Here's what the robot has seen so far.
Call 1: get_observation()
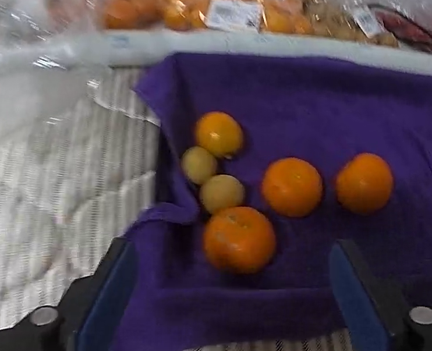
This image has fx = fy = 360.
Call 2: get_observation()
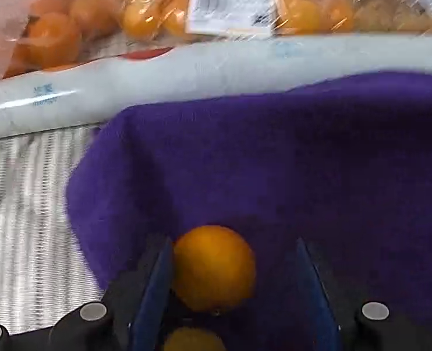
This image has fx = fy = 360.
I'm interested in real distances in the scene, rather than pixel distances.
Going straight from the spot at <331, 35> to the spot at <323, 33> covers 2.0 cm.
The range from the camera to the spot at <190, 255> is 12.6 cm.
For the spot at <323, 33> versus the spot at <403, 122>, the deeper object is the spot at <323, 33>.
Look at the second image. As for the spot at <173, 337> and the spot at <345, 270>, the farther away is the spot at <345, 270>.
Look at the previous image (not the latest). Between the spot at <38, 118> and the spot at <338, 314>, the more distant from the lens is the spot at <38, 118>.
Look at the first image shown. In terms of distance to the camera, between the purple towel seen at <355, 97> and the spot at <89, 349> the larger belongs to the purple towel seen at <355, 97>.
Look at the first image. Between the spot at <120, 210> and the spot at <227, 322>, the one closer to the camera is the spot at <227, 322>.
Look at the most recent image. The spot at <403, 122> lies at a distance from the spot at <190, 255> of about 12.7 cm.
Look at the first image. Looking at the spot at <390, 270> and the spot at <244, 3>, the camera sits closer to the spot at <390, 270>.
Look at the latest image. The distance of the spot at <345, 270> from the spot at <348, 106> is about 7.7 cm.
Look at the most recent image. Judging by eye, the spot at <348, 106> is 16.1 cm from the camera.
